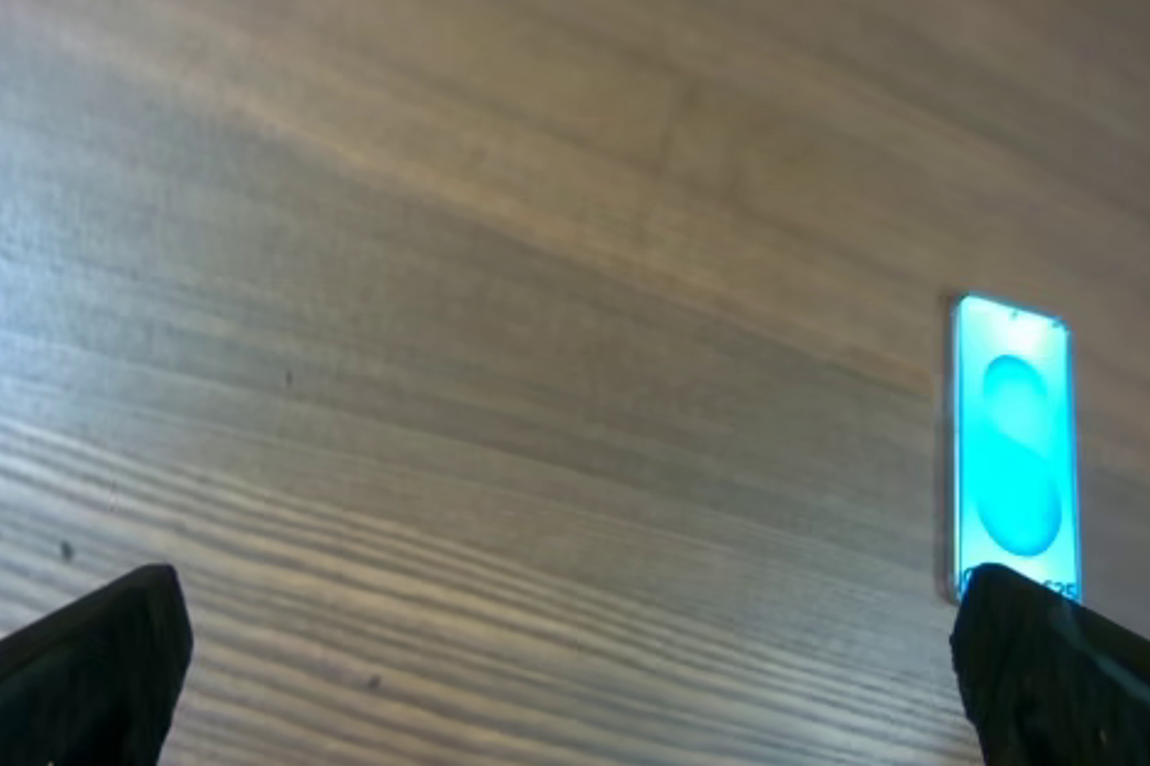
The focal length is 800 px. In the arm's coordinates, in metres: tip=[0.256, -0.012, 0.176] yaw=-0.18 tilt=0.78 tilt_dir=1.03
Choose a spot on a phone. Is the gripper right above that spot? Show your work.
Phone: at (1014, 427)
Going straight down, the gripper lands at: (391, 561)
Offset right in the picture ~ 0.285 m
Offset up in the picture ~ 0.060 m
Picture right, in the arm's axes = (cos(yaw), sin(yaw)) = (cos(-0.18), sin(-0.18)) = (0.984, -0.179)
Picture up, in the arm's axes = (-sin(yaw), cos(yaw)) = (0.179, 0.984)
Move = offset right * picture right + offset up * picture up = 0.285 * (0.984, -0.179) + 0.060 * (0.179, 0.984) = (0.291, 0.008) m
Goal = tip + move = (0.256, -0.012) + (0.291, 0.008) = (0.547, -0.004) m
Length of the move = sqrt(0.291**2 + 0.008**2) = 0.291 m
Lined up (within 0.02 m)? 0.291 >= 0.02, so no
